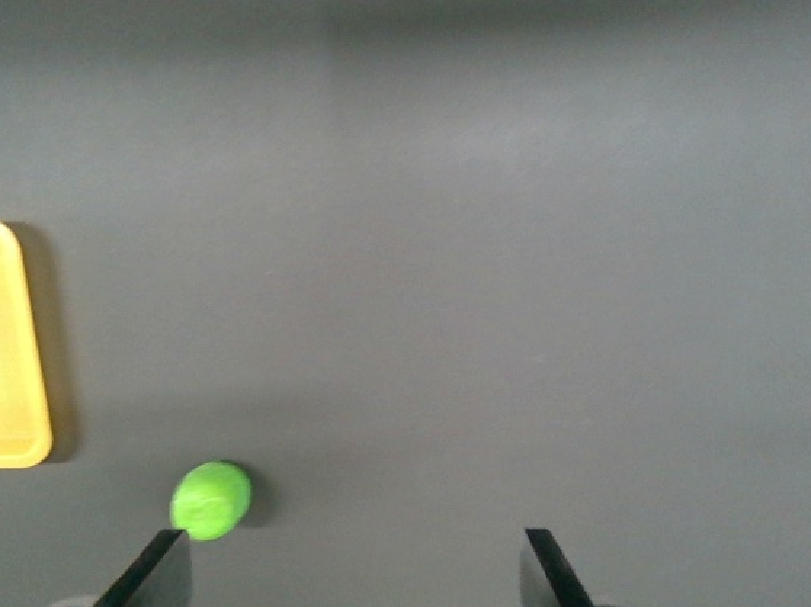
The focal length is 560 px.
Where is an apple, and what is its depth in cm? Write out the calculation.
Pixel: (211, 500)
Edges: (182, 481), (242, 519)
Apparent size = √((242 − 182)² + (519 − 481)²) = 71 px
Real size ≈ 7.4 cm
Distance from the camera = focal length × real size / apparent size = 560 × 7.4 / 71 = 58.4 cm
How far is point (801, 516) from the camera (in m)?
0.614
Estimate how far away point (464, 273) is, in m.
0.569
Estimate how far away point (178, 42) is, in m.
0.530
